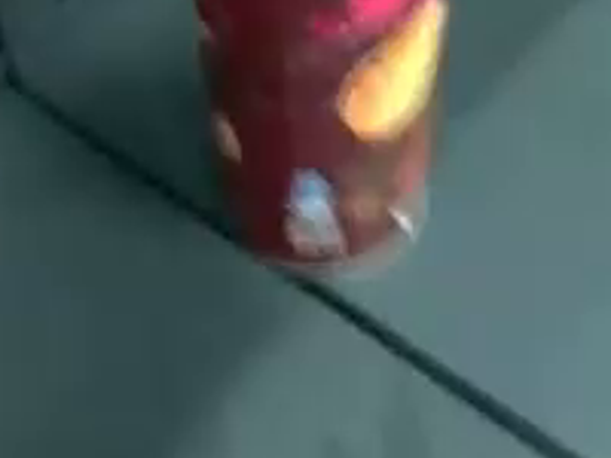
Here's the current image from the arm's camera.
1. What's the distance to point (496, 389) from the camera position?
Approx. 30.5 centimeters.
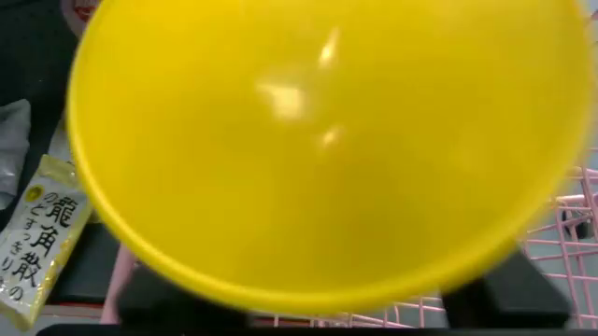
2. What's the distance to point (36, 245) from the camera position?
Approx. 38.5 centimeters.
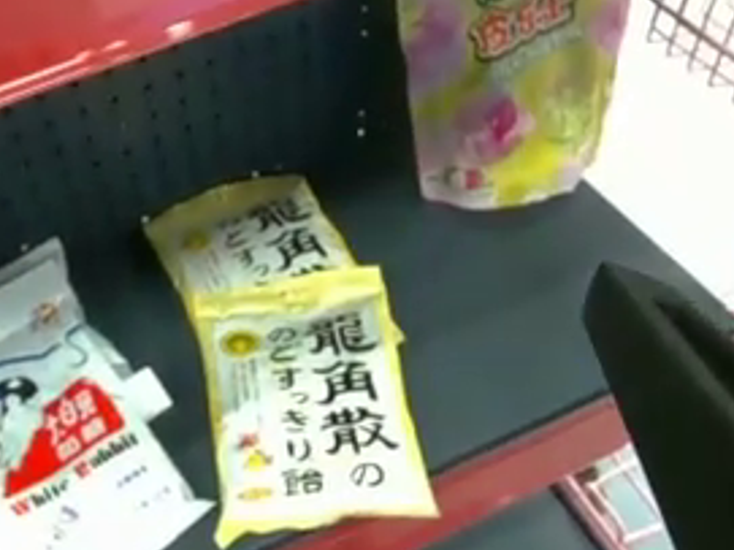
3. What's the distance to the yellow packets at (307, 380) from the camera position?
Approx. 58.2 centimeters.
